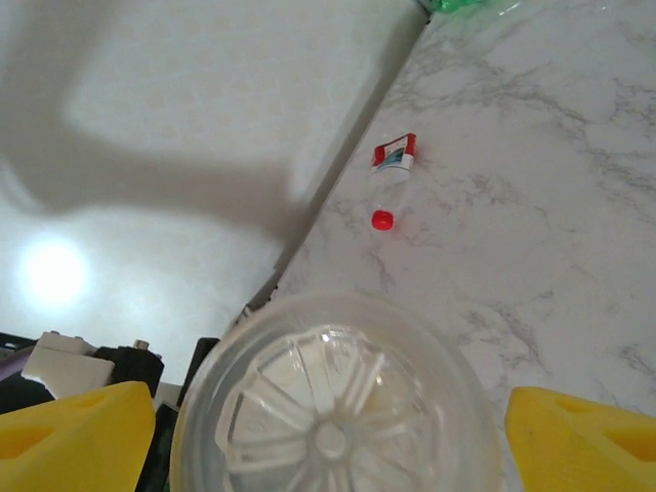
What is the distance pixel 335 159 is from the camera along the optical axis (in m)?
0.849

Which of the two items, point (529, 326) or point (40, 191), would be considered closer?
point (529, 326)

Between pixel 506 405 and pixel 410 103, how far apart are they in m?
0.511

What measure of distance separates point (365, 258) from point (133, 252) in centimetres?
41.5

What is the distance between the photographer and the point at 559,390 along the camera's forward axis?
0.368 metres

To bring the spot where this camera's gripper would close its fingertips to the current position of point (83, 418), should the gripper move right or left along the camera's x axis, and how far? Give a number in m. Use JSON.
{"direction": "left", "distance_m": 0.044}

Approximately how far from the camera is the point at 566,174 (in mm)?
439

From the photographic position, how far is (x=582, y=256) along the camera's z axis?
0.396 metres

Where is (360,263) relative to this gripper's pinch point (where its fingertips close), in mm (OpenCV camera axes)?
(51, -13, 552)

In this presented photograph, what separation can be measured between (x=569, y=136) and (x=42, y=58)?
2.229 ft

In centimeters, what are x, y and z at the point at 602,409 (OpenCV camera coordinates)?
(5.3, 3.1, 7.7)

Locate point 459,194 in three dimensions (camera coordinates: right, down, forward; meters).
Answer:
(0.178, -0.074, 0.544)

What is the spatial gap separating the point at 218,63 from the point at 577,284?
24.49 inches

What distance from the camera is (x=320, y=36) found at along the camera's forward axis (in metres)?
0.741

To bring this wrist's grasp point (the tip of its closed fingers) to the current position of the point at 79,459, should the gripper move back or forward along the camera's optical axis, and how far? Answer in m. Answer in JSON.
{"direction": "back", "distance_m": 0.025}

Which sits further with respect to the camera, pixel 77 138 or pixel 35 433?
pixel 77 138

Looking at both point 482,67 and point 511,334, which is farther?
point 482,67

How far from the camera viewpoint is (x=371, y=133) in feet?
2.482

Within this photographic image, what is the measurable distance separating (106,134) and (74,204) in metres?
0.123

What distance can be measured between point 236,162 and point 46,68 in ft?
1.015

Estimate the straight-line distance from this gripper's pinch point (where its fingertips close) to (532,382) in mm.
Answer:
367

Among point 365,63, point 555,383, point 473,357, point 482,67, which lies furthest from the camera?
point 365,63

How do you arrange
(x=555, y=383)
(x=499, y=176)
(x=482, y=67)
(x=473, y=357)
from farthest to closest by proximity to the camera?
(x=482, y=67) > (x=499, y=176) > (x=473, y=357) > (x=555, y=383)

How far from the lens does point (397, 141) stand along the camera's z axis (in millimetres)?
642

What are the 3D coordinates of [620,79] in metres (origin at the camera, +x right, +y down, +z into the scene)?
(0.317, -0.184, 0.432)

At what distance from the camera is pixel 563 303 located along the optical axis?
0.393m

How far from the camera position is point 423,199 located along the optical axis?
591 millimetres
